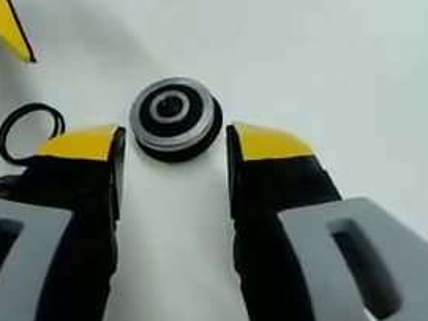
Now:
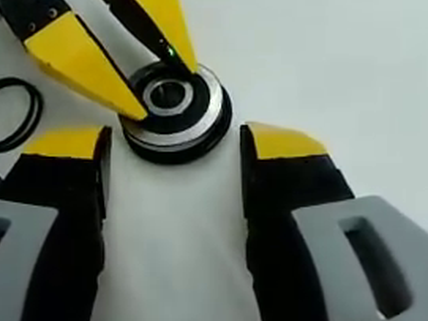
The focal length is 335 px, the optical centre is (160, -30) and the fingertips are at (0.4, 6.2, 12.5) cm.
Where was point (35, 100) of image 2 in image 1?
[58, 121]
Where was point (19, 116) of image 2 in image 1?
[46, 134]
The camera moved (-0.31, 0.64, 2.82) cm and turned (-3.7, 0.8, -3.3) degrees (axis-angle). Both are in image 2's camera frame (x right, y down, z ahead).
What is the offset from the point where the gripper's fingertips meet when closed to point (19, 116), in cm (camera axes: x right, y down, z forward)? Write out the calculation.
In image 1: (46, 134)
Lens distortion: significant, but it mostly cancels in the depth
With the camera's turn undone = (46, 134) rotated by (3.7, -0.8, 3.3) degrees = (36, 102)
Parallax in x = 36 − 19 = 17 px
Pixels from centre = 36 − 160 = -124 px
Depth = (focal length × move right − pixels from centre × move ahead) ÷ parallax = (335 × (-0.31) − (-124) × 2.82) ÷ 17 = (-103.85 − (-349.68)) ÷ 17 = 245.83 ÷ 17 = 14.5 cm
Right of the camera ≈ -7.0 cm
Down from the camera ≈ 7.3 cm
From the fingertips = (right, down, depth) − fingertips = (-7.0, 7.3, 14.5) − (0.4, 6.2, 12.5) = (-7.4, 1.1, 2.0) cm
Between the fingers? no
